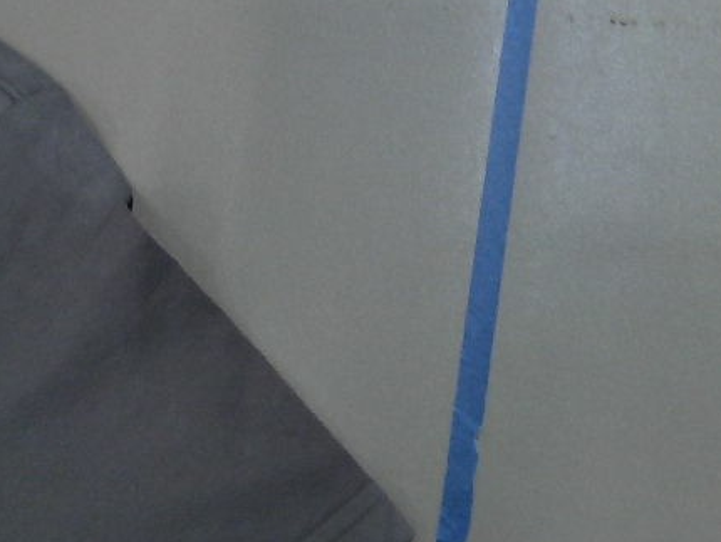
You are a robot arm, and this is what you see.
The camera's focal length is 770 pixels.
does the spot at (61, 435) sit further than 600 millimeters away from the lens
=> no
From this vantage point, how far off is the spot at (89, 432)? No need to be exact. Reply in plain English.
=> The depth is 262 millimeters.
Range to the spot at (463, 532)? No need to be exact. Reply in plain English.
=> About 245 millimeters.
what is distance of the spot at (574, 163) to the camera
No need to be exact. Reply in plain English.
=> It's roughly 267 millimeters from the lens.
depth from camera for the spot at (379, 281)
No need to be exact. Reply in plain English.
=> About 264 millimeters from the camera.
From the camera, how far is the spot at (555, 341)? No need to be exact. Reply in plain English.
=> Around 255 millimeters.
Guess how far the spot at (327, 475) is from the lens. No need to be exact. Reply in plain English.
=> Looks like 252 millimeters.
